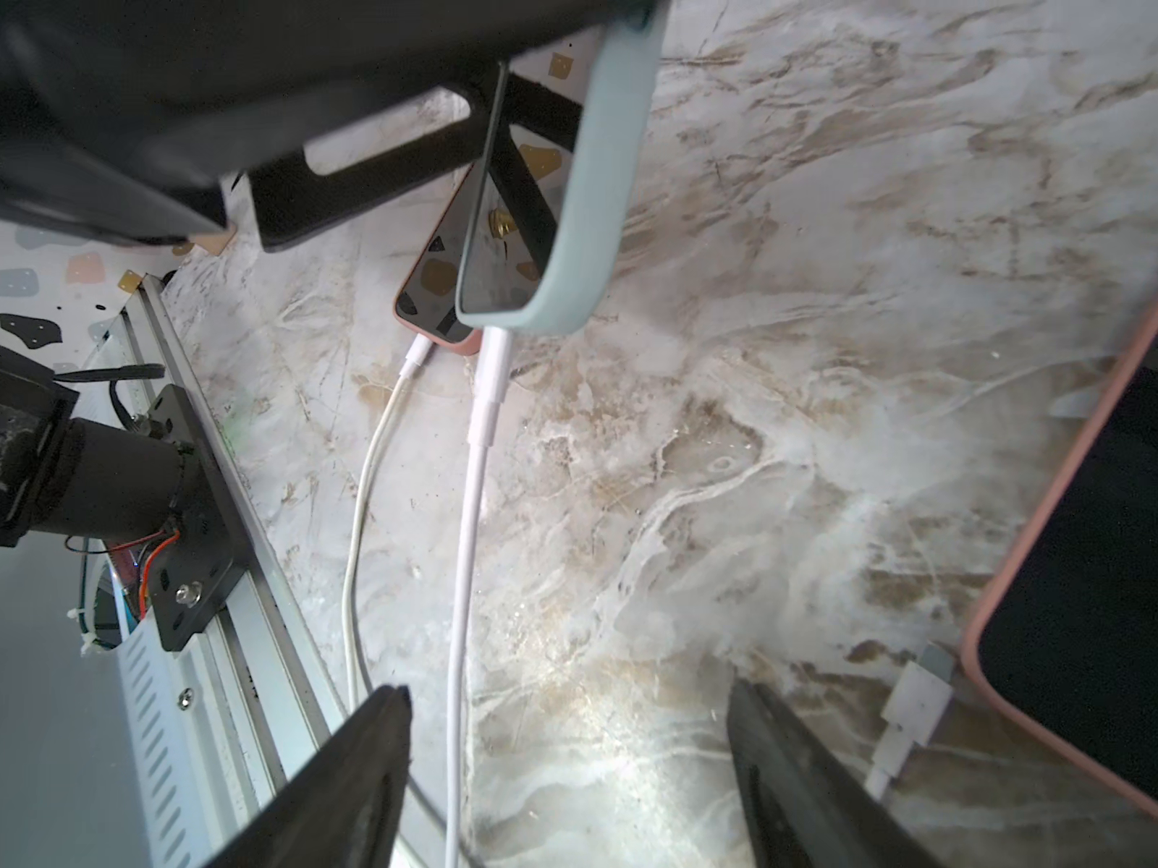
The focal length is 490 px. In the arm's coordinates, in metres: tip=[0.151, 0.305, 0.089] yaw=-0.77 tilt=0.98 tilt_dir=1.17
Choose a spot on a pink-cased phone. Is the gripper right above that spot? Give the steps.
Pink-cased phone: pixel (1127, 366)
Where the gripper would land: (686, 693)
Offset right in the picture ≈ 0.123 m
Offset up in the picture ≈ 0.073 m
Picture right, in the arm's axes = (cos(yaw), sin(yaw)) = (cos(-0.77), sin(-0.77)) = (0.718, -0.696)
Picture up, in the arm's axes = (-sin(yaw), cos(yaw)) = (0.696, 0.718)
Move = offset right × picture right + offset up × picture up = 0.123 × (0.718, -0.696) + 0.073 × (0.696, 0.718) = (0.139, -0.033) m
Target = tip + move = (0.151, 0.305) + (0.139, -0.033) = (0.290, 0.272) m
Distance to move = √(0.139² + (-0.033)²) = 0.143 m
Lined up (within 0.02 m)? 0.143 ≥ 0.02, so no
